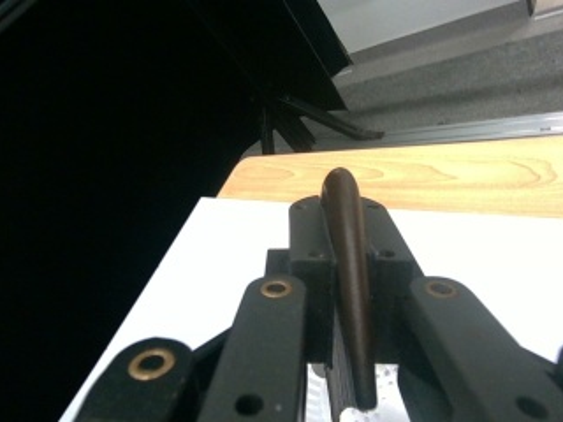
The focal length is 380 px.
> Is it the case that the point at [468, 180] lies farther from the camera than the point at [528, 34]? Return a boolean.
False
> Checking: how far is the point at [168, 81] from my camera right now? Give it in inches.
Maybe 49.6in.
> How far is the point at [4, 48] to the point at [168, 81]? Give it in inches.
About 17.1in.
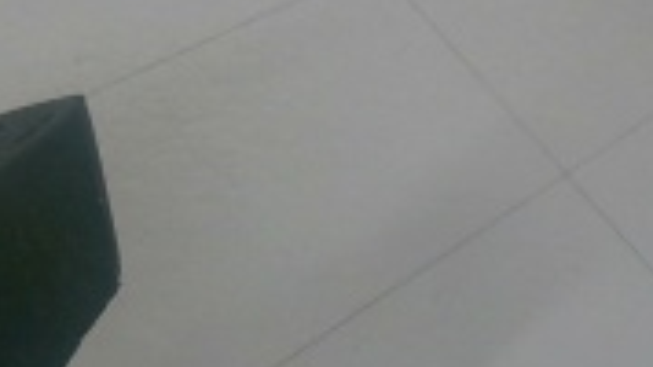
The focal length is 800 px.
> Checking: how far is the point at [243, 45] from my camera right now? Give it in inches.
Maybe 9.5in.
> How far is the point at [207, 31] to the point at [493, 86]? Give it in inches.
About 3.4in.
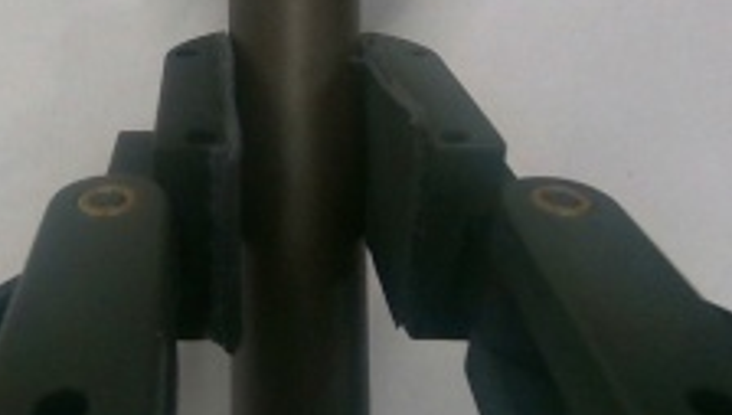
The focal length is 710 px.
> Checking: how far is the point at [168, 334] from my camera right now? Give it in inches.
Maybe 2.6in.
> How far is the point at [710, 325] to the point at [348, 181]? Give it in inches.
About 1.8in.
